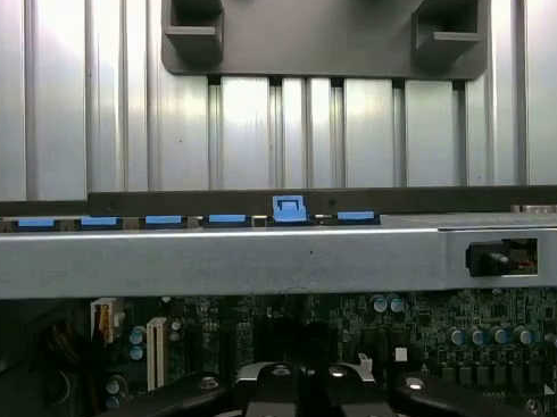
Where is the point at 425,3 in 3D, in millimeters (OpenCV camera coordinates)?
(87, -121, 263)

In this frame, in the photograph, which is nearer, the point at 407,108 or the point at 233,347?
the point at 233,347

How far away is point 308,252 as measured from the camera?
0.394ft

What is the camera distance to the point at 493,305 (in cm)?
27.0

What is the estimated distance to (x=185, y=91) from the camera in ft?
0.942

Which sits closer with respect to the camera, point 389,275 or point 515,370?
point 389,275

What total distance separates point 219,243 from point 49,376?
15.6cm

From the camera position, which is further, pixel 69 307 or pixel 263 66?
pixel 263 66

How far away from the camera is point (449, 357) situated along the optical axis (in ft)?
0.886

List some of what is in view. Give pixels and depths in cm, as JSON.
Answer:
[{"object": "case wall", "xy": [196, 258], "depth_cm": 12.0}, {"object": "motherboard", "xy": [422, 322], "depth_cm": 27.0}]

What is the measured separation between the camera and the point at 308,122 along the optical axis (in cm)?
28.9

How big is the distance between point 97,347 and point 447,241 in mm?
182

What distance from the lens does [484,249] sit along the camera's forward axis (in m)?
0.120

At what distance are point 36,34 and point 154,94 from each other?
0.085 m

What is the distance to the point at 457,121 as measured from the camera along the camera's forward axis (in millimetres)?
290

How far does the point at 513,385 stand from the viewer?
10.62 inches

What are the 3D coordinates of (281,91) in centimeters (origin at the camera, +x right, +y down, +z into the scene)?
(0.2, -7.6, 29.0)

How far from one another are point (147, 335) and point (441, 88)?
23.9cm
